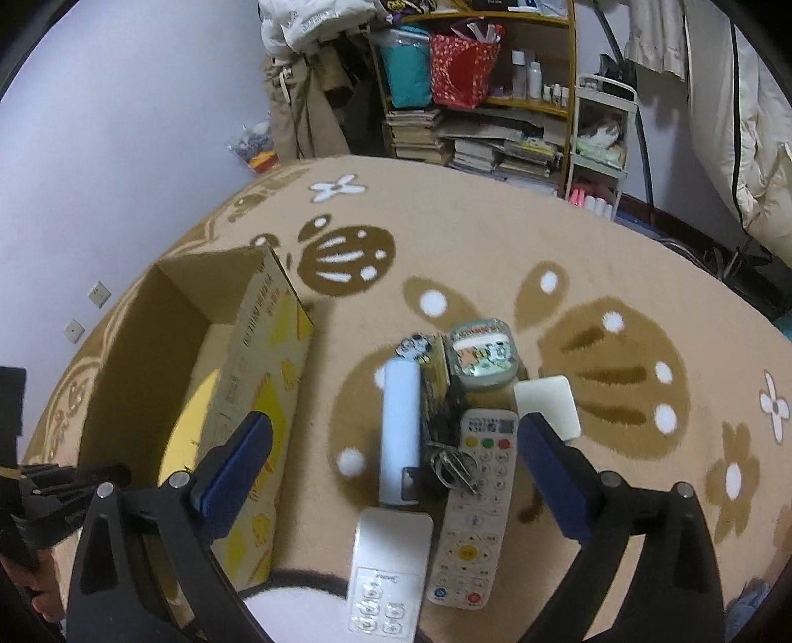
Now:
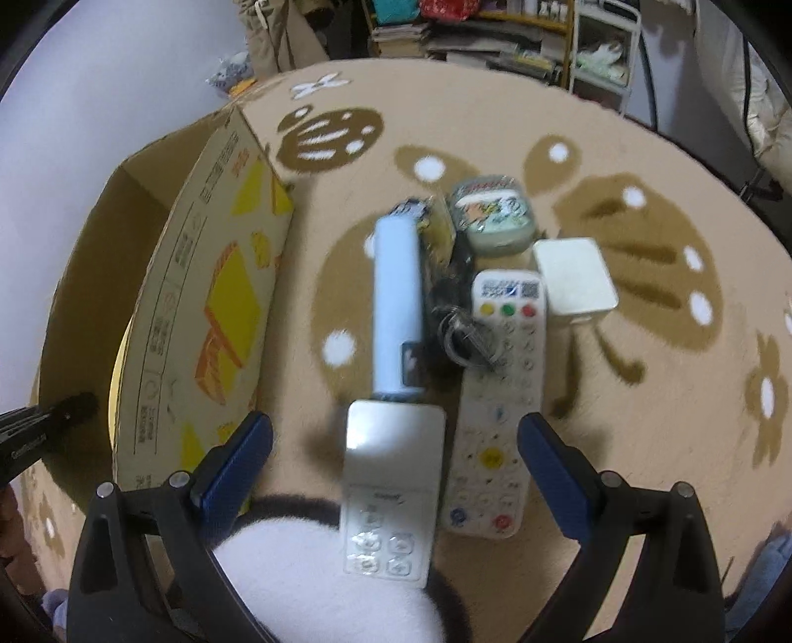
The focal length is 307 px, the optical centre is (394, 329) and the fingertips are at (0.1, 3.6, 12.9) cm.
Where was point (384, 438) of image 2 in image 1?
[386, 535]
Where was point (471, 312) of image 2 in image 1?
[458, 444]
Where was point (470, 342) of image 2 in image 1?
[454, 471]
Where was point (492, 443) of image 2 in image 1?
[468, 542]
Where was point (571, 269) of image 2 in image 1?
[544, 405]
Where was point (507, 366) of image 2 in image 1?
[483, 486]
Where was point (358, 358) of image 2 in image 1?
[367, 472]
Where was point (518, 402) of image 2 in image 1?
[490, 513]
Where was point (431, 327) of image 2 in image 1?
[426, 454]
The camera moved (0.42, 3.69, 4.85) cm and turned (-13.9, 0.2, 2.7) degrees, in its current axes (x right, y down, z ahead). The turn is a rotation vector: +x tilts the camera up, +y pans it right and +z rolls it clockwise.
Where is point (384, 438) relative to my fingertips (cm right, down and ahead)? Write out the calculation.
Match in image 1: (386, 535)
Lens distortion: too large to triangulate
Depth by eye: about 14.4 cm
Right of the camera: about -0.5 cm
Down from the camera: about 5.4 cm
Offset = (right, down, depth) - fingertips = (-0.5, 5.4, 14.4) - (0.1, 3.6, 12.9) = (-0.6, 1.8, 1.5) cm
Would closing now pinch that exact spot? no
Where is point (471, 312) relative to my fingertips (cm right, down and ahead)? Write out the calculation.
Match in image 1: (458, 444)
Lens distortion: too large to triangulate
Depth by eye: about 16.4 cm
Right of the camera: about 4.3 cm
Down from the camera: about -0.9 cm
Offset = (right, down, depth) - fingertips = (4.3, -0.9, 16.4) - (0.1, 3.6, 12.9) = (4.2, -4.5, 3.5) cm
Would closing now pinch that exact spot? no
